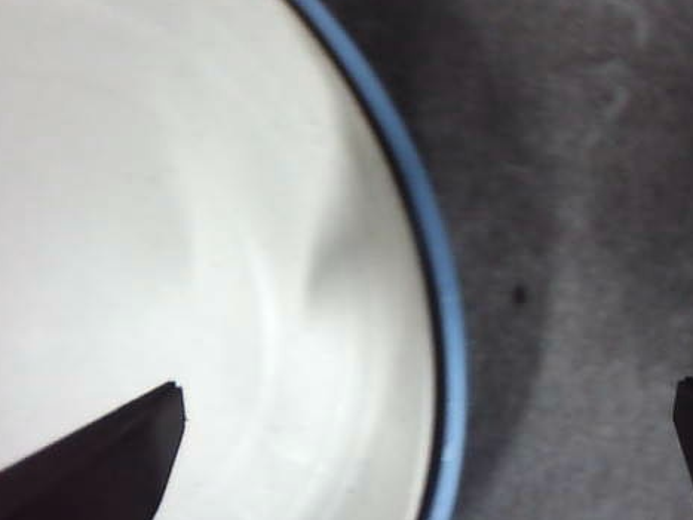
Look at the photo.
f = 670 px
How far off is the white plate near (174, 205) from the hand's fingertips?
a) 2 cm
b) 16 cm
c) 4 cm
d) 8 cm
d
